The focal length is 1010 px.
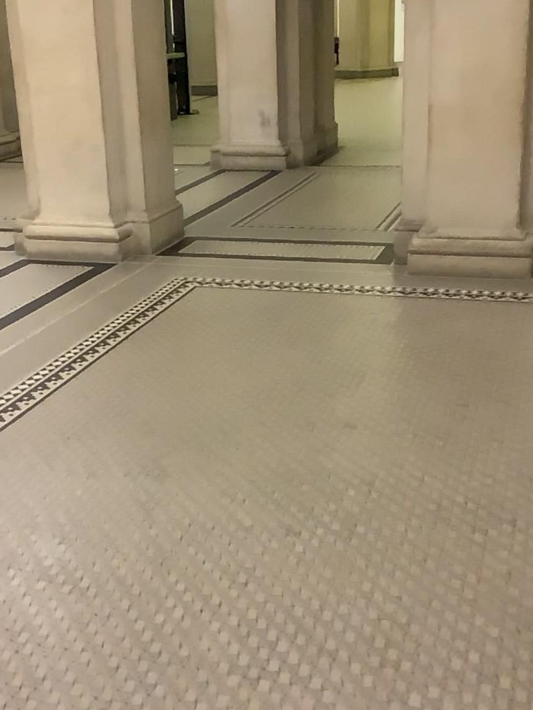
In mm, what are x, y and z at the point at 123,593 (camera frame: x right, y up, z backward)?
(-397, -666, -2819)

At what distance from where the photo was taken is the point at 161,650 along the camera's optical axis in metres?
2.57

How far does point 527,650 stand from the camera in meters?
2.52

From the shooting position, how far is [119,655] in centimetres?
255

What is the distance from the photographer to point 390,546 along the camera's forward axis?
119 inches

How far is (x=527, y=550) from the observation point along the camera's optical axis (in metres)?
2.97

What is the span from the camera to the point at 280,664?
2.50m

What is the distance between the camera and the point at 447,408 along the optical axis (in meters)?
4.02

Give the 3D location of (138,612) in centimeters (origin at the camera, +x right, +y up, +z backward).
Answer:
(-35, -70, -273)

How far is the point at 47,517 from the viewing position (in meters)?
3.25

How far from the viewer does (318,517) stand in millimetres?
3201

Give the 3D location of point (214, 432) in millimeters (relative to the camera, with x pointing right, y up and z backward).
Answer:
(-200, -298, -3864)
